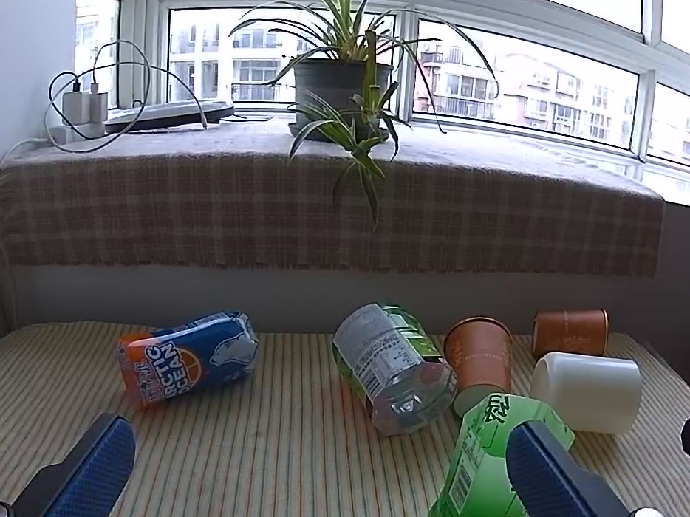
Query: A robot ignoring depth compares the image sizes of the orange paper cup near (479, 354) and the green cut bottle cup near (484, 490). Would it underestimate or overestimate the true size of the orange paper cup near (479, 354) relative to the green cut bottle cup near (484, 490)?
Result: underestimate
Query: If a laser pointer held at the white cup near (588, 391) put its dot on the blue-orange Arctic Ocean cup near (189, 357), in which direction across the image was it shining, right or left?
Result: left
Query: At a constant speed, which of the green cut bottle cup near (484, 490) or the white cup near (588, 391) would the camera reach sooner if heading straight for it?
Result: the green cut bottle cup
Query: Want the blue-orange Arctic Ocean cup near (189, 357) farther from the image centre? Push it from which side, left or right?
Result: right
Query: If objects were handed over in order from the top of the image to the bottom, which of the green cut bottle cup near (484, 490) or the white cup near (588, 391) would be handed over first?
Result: the white cup
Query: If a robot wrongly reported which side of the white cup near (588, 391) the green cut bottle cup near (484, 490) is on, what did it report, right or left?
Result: right
